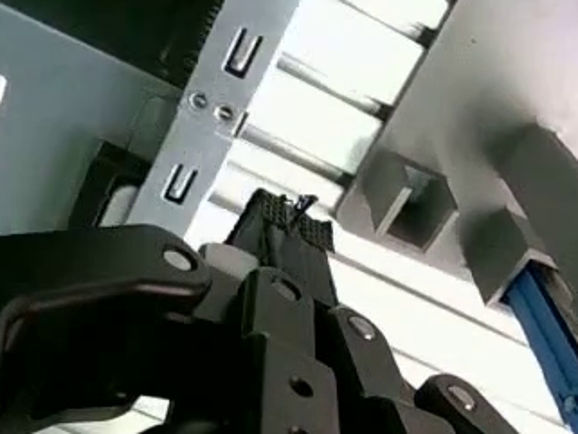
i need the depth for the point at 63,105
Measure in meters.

Approximately 0.192 meters

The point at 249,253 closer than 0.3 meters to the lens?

Yes

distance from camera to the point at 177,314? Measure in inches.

Approximately 4.2 inches

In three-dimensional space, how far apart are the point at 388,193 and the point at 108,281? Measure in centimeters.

Approximately 25.7 centimeters

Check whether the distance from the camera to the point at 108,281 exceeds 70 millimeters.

Yes

